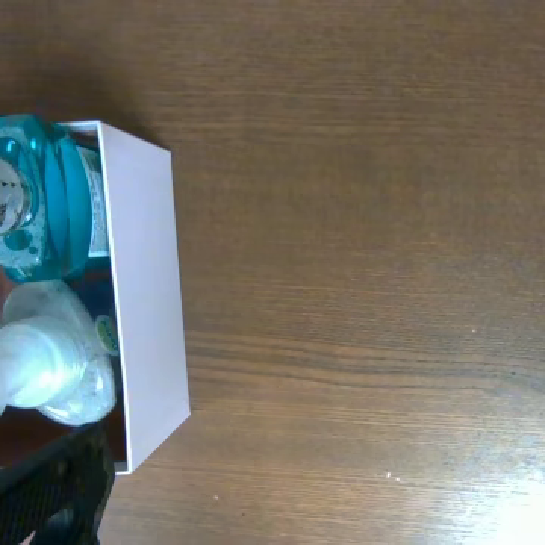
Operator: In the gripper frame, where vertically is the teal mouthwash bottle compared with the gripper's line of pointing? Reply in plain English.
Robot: The up/down offset of the teal mouthwash bottle from the tool axis, in the tool frame, is 0.7 inches up.
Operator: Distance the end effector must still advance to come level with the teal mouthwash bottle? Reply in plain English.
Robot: Along where the gripper points, the separation between its tips and the teal mouthwash bottle is 4.8 inches.
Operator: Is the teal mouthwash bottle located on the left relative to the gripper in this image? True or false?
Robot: True.
